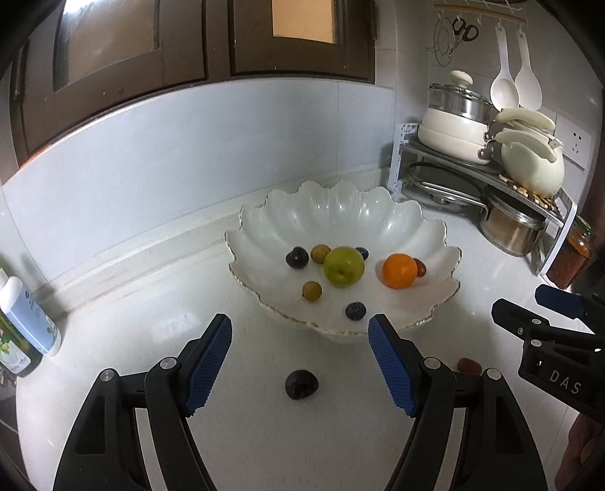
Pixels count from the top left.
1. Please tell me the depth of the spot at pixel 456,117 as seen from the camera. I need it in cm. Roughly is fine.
30cm.
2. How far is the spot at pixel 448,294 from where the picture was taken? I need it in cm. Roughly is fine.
19cm.
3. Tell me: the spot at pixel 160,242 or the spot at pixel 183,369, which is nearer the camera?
The spot at pixel 183,369.
